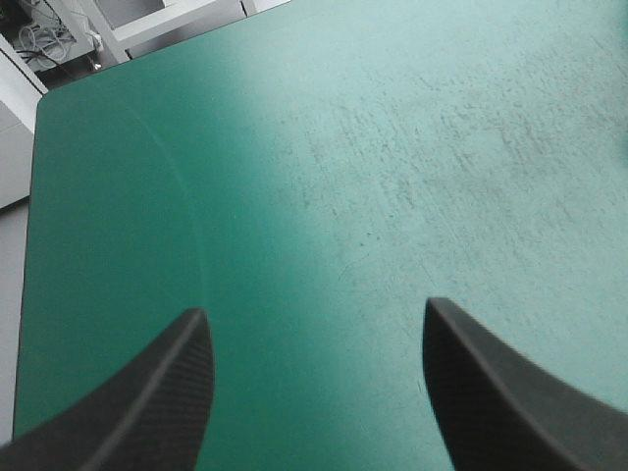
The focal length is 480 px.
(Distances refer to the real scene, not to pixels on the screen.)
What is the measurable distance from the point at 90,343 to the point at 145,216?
0.489ft

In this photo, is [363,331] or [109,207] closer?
[363,331]

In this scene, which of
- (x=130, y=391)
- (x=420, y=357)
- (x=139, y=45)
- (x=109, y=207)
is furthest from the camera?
(x=139, y=45)

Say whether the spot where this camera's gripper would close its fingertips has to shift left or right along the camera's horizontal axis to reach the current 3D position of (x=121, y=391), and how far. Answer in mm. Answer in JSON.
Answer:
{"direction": "left", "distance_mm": 33}

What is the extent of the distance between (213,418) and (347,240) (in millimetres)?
200

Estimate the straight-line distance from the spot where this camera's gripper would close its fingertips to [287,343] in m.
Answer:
0.33

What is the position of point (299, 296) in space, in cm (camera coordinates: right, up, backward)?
(-1.0, -8.1, -45.9)

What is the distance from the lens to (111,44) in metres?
2.10

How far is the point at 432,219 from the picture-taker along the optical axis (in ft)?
1.55

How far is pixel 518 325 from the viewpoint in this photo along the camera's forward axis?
40.2 cm

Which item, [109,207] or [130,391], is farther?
[109,207]

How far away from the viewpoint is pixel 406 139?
53.6 centimetres

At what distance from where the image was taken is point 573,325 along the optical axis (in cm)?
39.3

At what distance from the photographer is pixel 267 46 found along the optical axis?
685mm

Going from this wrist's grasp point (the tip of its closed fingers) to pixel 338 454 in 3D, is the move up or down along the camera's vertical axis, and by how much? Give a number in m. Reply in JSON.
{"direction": "down", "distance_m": 0.157}

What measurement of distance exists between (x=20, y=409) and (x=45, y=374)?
36 millimetres

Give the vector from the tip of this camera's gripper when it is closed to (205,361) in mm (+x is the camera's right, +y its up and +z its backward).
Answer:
(-26, -3, 8)

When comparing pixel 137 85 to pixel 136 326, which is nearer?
pixel 136 326

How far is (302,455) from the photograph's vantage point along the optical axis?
0.38 metres

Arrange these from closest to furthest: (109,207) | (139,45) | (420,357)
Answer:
(420,357), (109,207), (139,45)

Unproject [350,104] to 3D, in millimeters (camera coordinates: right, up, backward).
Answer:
(49, 129, -586)

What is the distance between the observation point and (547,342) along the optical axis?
38.9 centimetres

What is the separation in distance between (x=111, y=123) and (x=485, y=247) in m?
0.51

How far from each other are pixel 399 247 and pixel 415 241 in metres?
0.02

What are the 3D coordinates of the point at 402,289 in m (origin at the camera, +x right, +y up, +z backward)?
(0.084, -0.071, -0.440)

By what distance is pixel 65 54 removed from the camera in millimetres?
2092

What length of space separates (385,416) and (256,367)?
0.12 metres
